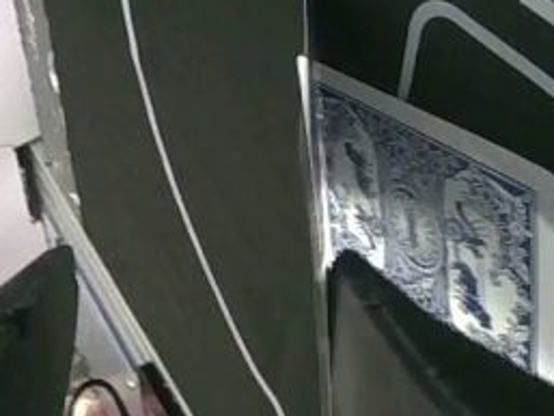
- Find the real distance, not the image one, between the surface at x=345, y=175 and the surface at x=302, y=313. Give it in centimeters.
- 7.9 centimeters
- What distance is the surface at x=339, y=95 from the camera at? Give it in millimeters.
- 204 millimeters
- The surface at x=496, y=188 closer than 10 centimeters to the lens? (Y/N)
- N
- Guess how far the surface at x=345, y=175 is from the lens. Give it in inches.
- 8.4 inches
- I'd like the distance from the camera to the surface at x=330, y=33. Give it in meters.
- 0.196 meters
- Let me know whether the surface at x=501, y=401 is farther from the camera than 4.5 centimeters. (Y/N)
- Y
